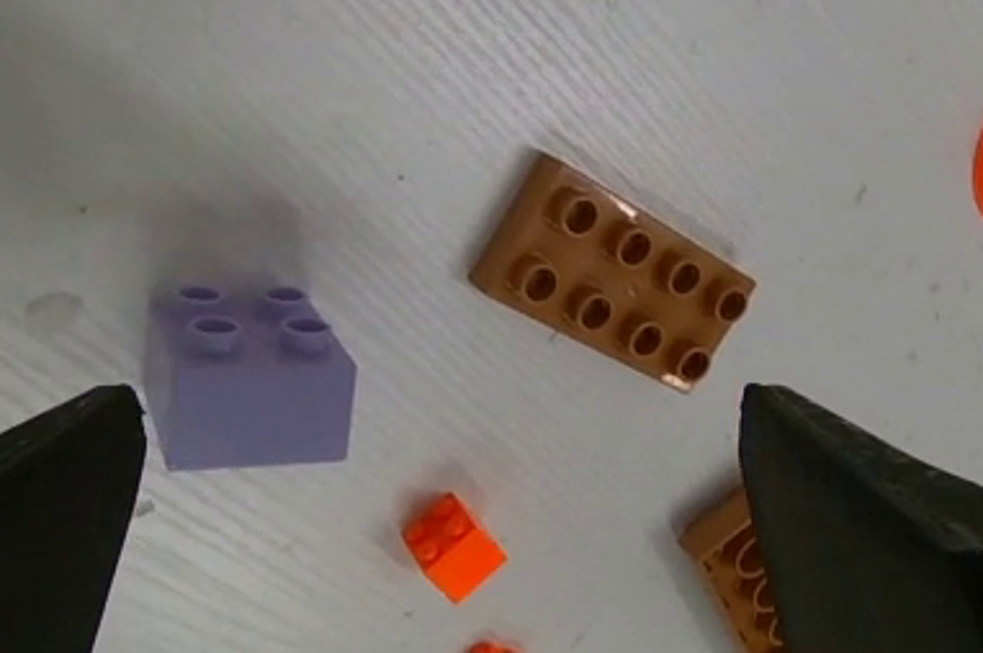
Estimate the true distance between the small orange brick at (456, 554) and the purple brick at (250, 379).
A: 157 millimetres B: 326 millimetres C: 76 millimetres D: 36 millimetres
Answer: C
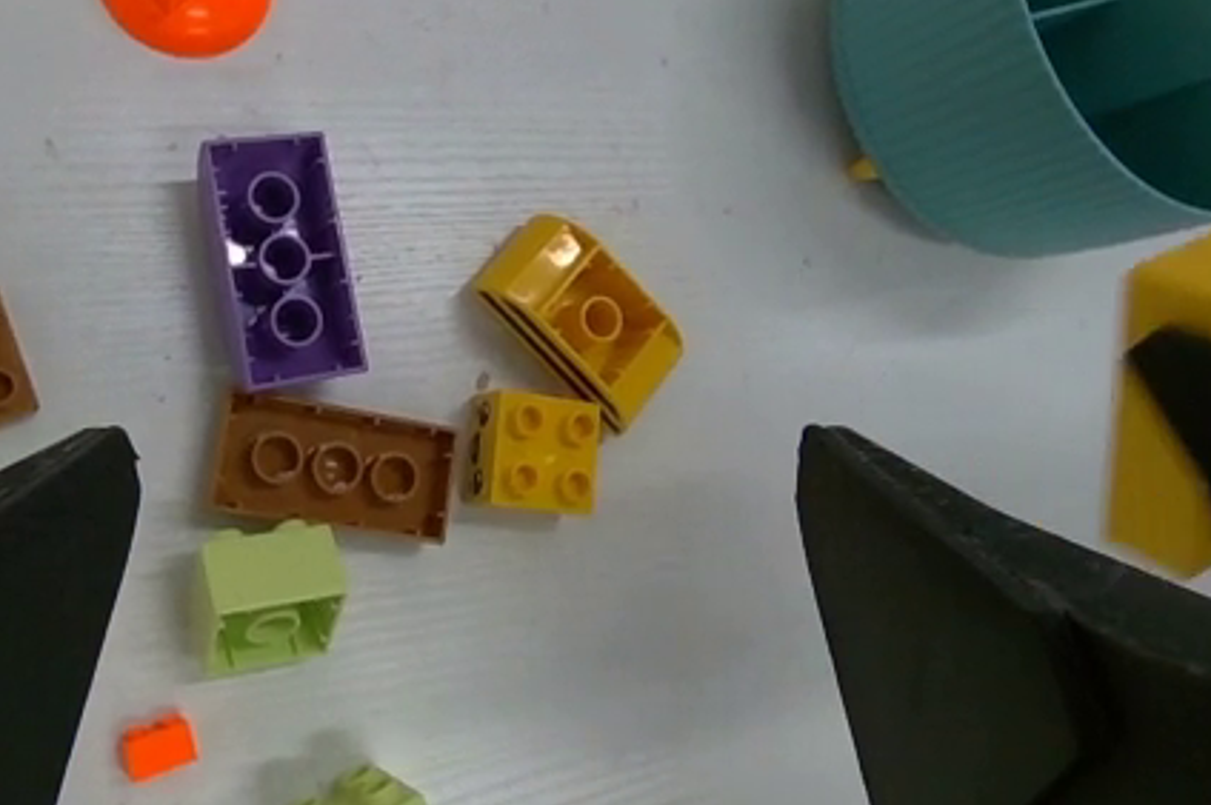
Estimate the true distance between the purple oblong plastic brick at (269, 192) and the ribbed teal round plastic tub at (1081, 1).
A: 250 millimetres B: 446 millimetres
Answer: A
